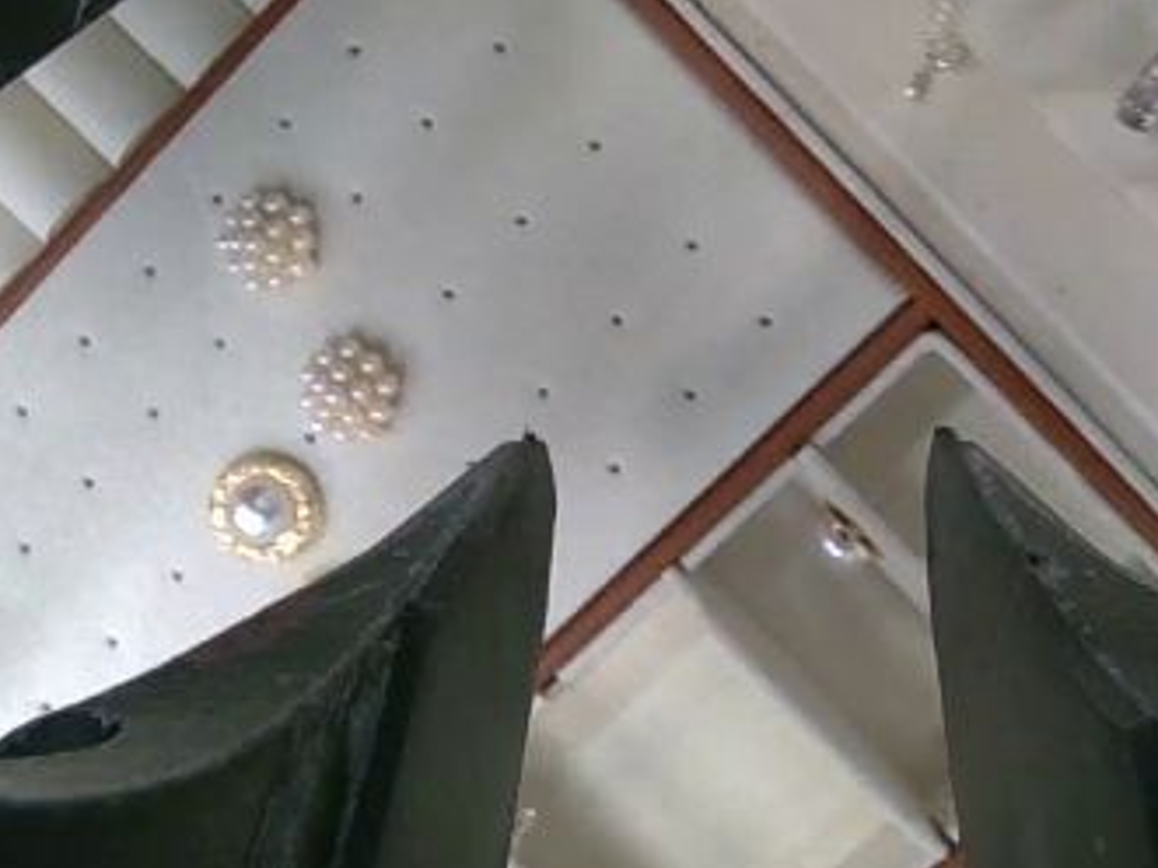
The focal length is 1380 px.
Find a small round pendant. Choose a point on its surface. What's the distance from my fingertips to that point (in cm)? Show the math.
Where the fingertips would meet: at (738, 475), depth ≈ 14.9 cm
Small round pendant: at (264, 505), depth ≈ 19.5 cm
Ahead = object depth - fingertip depth = 19.5 - 14.9 = 4.6 cm
Right of the fingertips ≈ -6.9 cm
Down from the fingertips ≈ 1.1 cm
Straight-line distance = √(ahead² + right² + down²) = √(4.6² + (-6.9)² + 1.1²) = 8.4 cm
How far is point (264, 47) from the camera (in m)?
0.192
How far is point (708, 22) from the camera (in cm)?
18.4
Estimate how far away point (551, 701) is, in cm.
19.8
